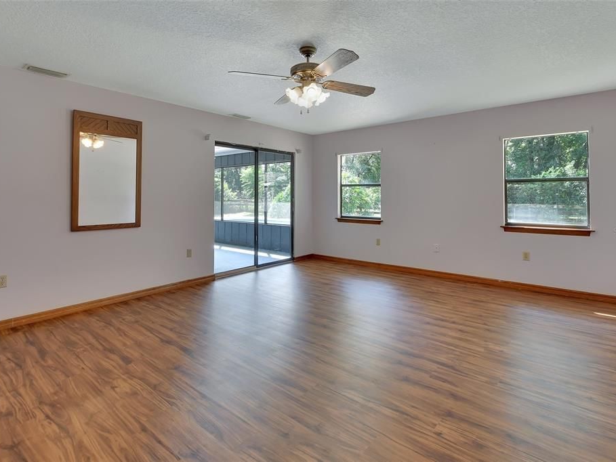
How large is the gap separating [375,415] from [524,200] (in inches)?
159

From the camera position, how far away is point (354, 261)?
6.52 meters

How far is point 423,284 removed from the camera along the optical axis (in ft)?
16.5

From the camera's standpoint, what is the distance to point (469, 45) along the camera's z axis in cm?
288

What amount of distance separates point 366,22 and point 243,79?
158 cm

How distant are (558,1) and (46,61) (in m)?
4.11

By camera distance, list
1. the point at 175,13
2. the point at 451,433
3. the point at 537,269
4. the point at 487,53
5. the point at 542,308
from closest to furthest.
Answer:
the point at 451,433, the point at 175,13, the point at 487,53, the point at 542,308, the point at 537,269

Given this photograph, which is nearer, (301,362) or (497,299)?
(301,362)

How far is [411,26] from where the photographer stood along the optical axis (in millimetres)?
2560

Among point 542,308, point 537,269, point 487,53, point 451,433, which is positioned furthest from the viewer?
point 537,269

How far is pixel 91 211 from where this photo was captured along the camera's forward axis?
3.94m

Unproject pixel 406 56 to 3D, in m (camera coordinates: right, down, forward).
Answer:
(0.87, -1.53, 3.10)

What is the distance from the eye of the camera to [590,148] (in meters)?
4.25

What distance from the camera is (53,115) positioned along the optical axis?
3.62 metres

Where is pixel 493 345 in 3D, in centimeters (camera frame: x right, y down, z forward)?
(154, 95, 293)

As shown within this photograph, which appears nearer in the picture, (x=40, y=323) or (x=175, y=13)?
(x=175, y=13)

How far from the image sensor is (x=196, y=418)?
1953 mm

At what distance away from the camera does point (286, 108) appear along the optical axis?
487 centimetres

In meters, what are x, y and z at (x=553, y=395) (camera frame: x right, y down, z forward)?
(1.51, 1.01, 2.18)

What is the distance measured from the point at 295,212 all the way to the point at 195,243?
2224 millimetres

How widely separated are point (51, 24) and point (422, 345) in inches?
147

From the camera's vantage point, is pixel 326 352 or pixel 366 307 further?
pixel 366 307

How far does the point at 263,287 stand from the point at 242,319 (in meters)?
1.30
